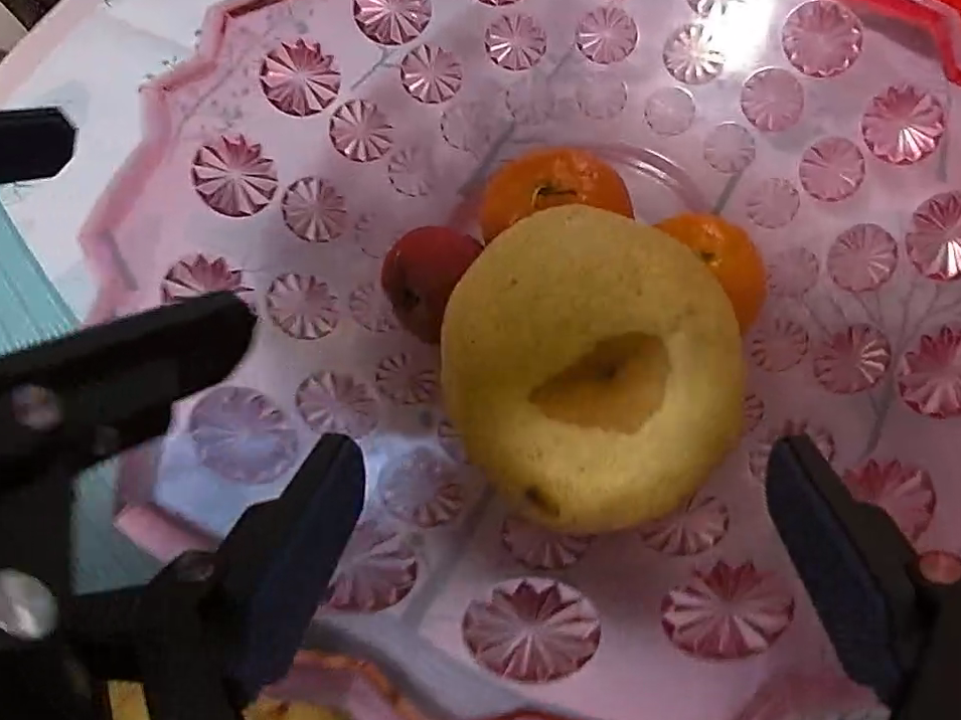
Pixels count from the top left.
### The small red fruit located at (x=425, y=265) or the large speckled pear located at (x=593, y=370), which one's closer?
the large speckled pear

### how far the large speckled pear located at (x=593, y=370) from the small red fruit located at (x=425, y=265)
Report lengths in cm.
6.9 cm

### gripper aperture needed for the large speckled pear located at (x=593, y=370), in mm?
63 mm

